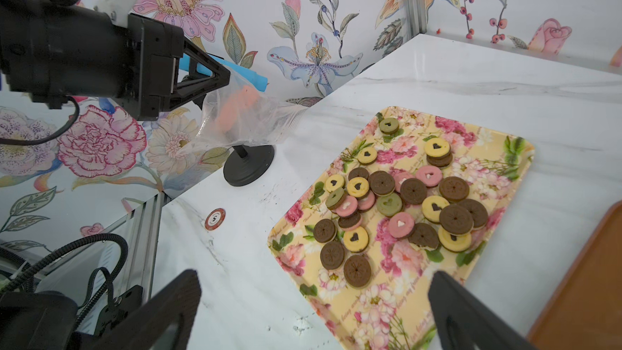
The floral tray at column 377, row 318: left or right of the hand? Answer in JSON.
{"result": "right"}
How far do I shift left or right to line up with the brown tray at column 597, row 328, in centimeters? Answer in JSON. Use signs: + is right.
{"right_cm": 20.9}
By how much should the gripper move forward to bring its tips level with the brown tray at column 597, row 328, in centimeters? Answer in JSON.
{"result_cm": 4.3}
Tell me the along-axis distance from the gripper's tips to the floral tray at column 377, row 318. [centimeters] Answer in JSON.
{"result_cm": 8.0}
